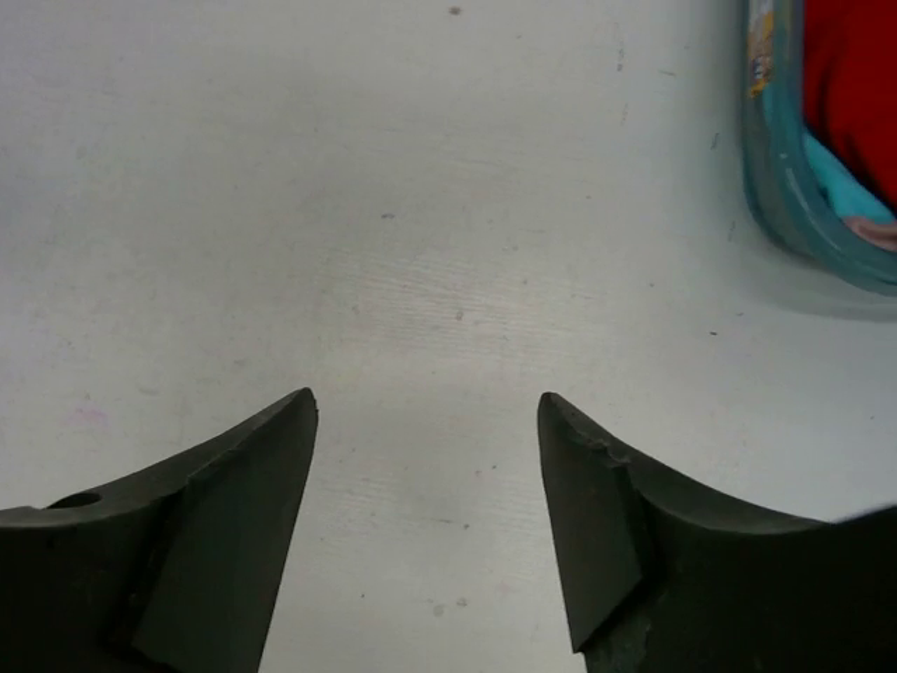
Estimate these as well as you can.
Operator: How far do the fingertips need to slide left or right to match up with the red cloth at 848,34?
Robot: 22.8 centimeters to the right.
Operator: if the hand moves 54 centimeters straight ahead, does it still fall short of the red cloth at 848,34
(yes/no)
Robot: No.
